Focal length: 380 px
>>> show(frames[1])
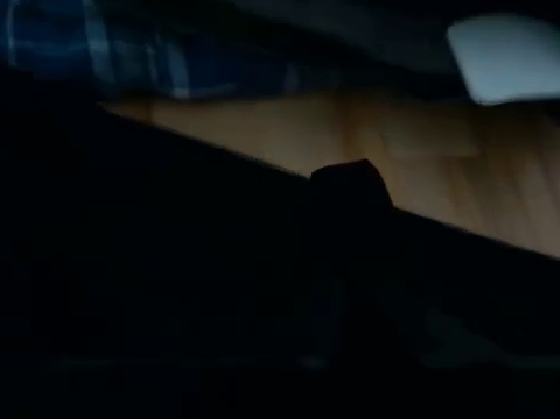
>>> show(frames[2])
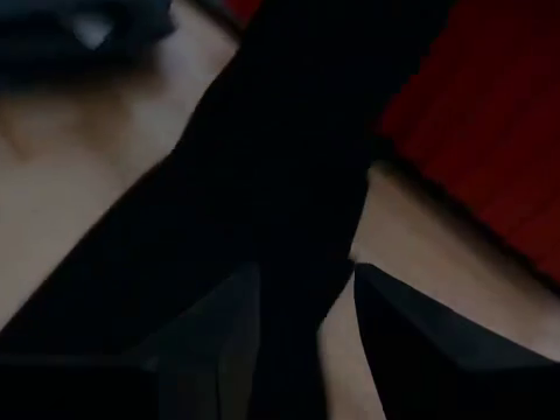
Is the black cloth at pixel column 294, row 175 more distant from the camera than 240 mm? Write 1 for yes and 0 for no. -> 1
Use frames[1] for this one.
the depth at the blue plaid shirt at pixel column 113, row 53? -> 129 mm.
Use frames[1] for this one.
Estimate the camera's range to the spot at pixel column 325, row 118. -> 157 mm.
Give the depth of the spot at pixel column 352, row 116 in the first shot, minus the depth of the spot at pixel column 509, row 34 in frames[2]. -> -120 mm.
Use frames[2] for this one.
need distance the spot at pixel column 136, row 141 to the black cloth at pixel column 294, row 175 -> 140 mm.
